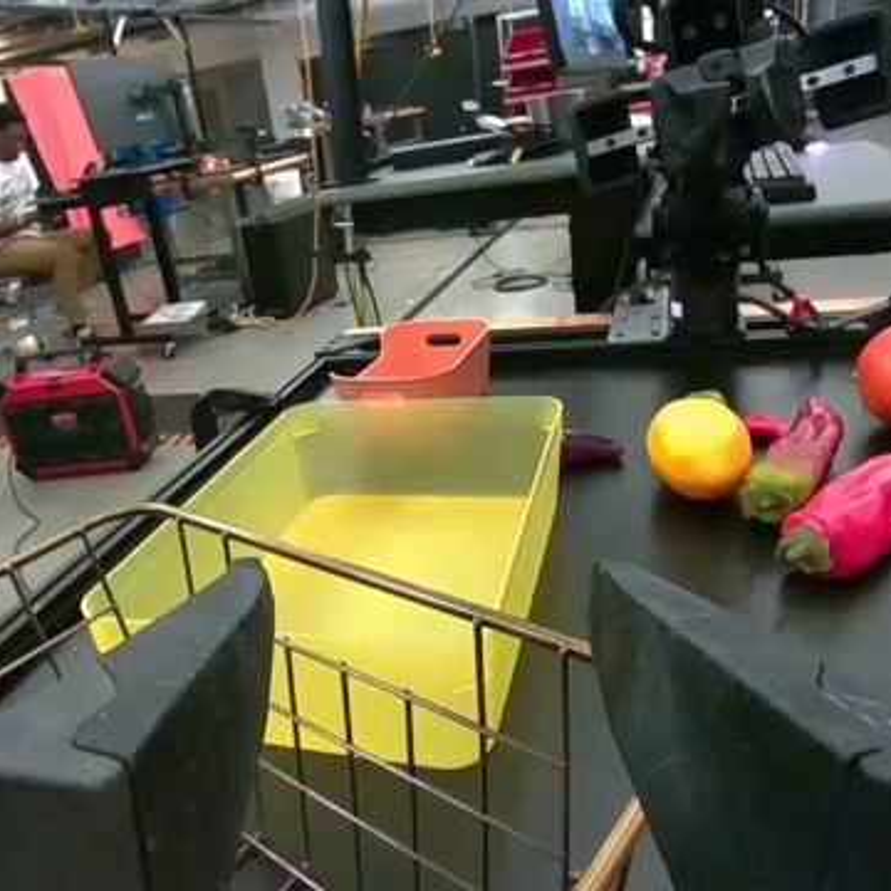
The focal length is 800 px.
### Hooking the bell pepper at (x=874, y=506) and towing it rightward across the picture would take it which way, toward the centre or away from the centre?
away from the centre

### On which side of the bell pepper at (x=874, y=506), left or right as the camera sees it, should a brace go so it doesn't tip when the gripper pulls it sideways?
left

